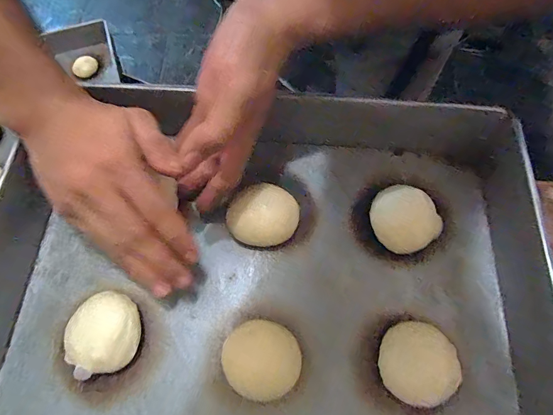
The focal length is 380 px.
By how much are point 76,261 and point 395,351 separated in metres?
0.279

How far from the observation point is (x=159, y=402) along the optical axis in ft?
0.950

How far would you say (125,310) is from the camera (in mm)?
291

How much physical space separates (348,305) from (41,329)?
0.254 meters

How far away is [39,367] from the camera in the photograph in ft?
0.968

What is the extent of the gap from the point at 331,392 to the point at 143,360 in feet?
0.492

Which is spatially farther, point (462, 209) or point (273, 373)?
point (462, 209)

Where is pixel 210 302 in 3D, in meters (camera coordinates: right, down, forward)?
(-0.056, 0.081, 0.319)

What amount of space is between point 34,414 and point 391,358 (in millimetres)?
273

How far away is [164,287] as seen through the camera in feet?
0.943

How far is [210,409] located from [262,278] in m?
0.109

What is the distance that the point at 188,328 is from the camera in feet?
1.020

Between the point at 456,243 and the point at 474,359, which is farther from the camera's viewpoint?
the point at 456,243

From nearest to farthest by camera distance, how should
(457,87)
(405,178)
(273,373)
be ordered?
(273,373) → (457,87) → (405,178)

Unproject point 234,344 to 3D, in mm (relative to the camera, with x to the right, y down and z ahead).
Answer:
(-32, 106, 291)

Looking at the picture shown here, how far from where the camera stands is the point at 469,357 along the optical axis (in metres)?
0.296

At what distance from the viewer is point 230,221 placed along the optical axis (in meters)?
0.323

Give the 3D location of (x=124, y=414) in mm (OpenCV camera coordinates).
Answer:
(-115, 156, 284)

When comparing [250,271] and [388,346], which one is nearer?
[388,346]

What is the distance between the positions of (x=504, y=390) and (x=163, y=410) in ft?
0.854

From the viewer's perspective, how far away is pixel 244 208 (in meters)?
0.319

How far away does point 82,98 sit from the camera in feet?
0.965

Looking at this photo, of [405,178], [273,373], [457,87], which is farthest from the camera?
[405,178]
